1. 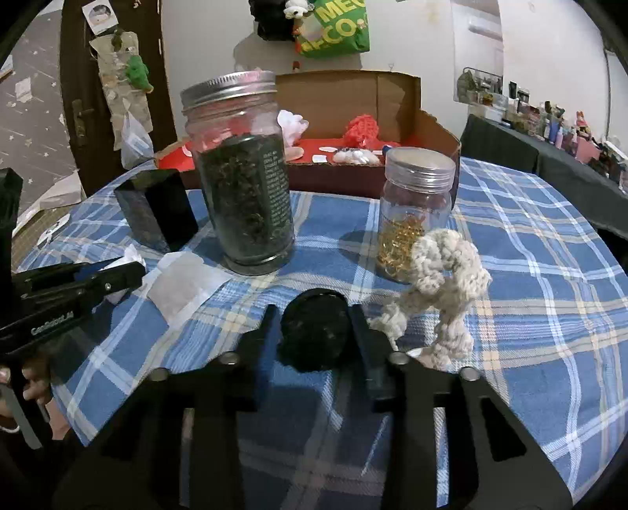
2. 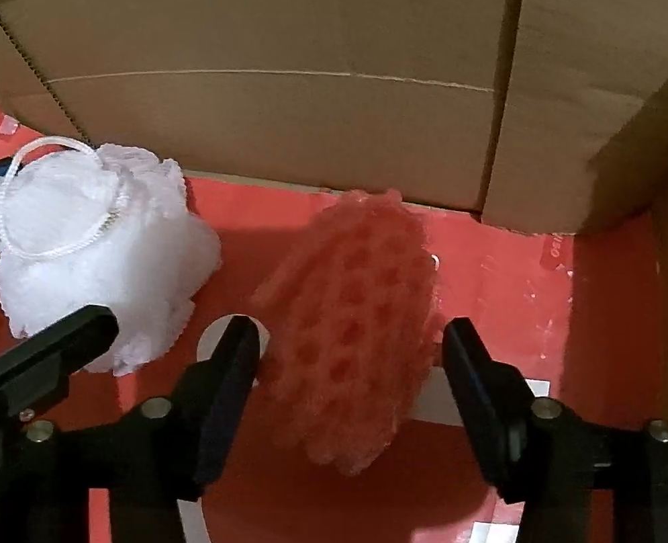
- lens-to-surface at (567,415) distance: 77 mm
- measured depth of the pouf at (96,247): 134 mm
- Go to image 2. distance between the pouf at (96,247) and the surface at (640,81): 182 mm
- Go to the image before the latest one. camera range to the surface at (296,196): 231 mm
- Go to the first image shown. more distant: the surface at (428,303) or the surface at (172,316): The surface at (172,316)
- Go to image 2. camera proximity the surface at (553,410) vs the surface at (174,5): The surface at (553,410)
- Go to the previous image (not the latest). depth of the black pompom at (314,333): 99 mm
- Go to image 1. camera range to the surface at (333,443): 78 mm
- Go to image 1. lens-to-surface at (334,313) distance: 107 mm
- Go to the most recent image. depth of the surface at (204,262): 167 mm
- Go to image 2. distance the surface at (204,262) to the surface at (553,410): 139 mm
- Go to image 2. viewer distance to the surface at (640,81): 78 mm
